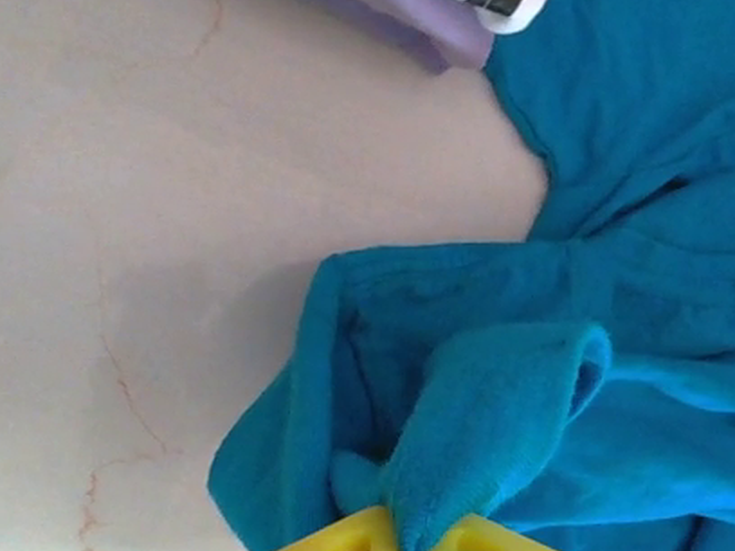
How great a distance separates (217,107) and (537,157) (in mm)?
134

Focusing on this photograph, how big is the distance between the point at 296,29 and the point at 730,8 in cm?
20.7

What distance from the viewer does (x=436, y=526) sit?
82mm

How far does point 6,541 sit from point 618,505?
0.217 metres

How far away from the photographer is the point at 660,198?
0.988 ft

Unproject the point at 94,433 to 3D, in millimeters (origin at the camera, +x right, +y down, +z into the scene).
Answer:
(-96, 55, 253)

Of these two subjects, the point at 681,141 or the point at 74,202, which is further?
the point at 681,141

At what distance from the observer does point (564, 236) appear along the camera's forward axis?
0.296m

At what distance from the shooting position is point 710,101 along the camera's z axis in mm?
319

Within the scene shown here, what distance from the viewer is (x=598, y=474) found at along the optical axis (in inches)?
10.05

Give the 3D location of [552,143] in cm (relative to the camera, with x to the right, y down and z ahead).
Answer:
(7.9, -5.6, 29.9)

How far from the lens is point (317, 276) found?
0.265 metres

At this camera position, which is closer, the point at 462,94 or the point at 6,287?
the point at 6,287

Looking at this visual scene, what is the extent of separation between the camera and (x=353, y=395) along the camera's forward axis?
0.855 feet

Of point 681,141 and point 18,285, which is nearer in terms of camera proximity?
point 18,285

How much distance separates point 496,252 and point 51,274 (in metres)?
0.163

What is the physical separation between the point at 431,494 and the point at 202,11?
229 mm

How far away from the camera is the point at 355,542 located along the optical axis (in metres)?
0.081

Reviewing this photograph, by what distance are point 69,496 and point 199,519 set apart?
4.5 centimetres

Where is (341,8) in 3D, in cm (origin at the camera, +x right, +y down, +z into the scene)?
(-0.9, -10.0, 26.7)

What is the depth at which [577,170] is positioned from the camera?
0.301m
